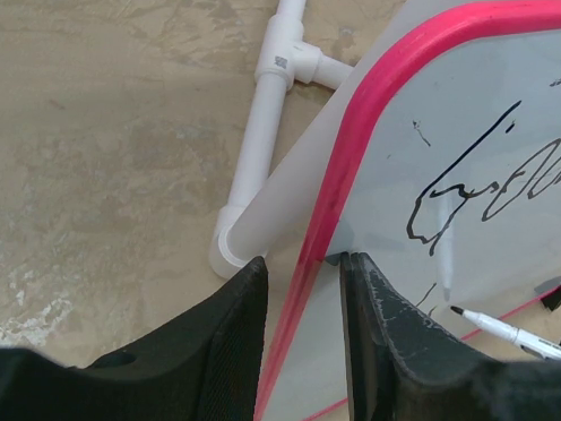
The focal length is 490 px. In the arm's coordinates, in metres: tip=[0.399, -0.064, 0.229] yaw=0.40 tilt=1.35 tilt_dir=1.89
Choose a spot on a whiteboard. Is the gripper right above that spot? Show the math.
Whiteboard: pixel (547, 114)
Where the gripper would land: (311, 261)
Error right in the image ≈ 0.059 m
Error up in the image ≈ 0.038 m
Image right, in the arm's axes = (cos(yaw), sin(yaw)) = (cos(0.40), sin(0.40)) = (0.921, 0.389)
Image up, in the arm's axes = (-sin(yaw), cos(yaw)) = (-0.389, 0.921)
Move = error right * image right + error up * image up = 0.059 * (0.921, 0.389) + 0.038 * (-0.389, 0.921) = (0.040, 0.058) m
Target = tip + move = (0.399, -0.064) + (0.040, 0.058) = (0.439, -0.006) m
Length of the move = sqrt(0.040^2 + 0.058^2) = 0.070 m
Lined up (within 0.02 m)? 0.070 >= 0.02, so no
